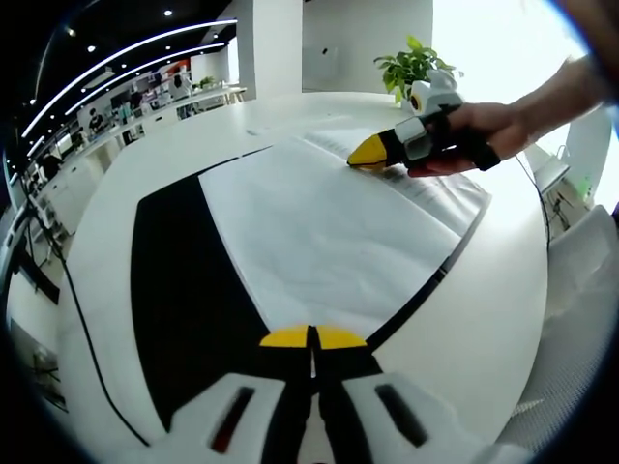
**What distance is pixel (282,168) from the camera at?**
263 mm

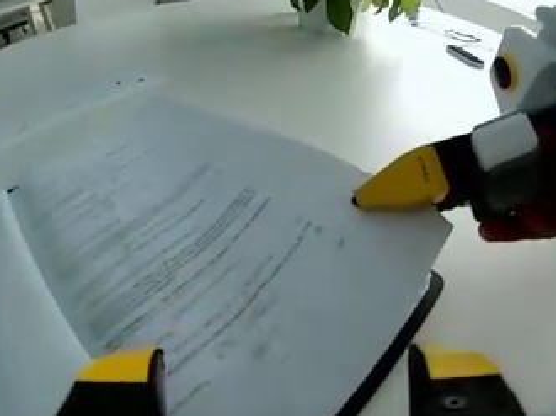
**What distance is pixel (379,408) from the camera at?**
163 mm

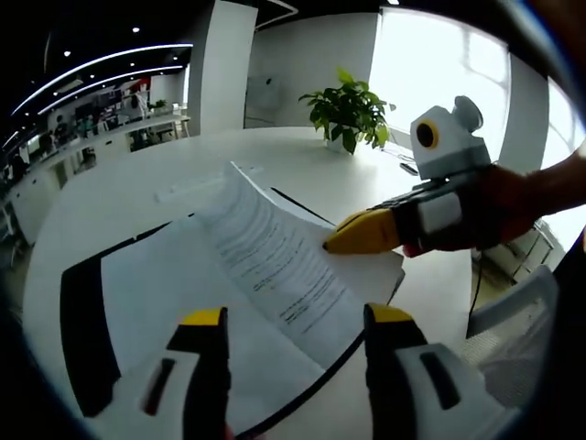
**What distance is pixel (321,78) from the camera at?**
2172 mm

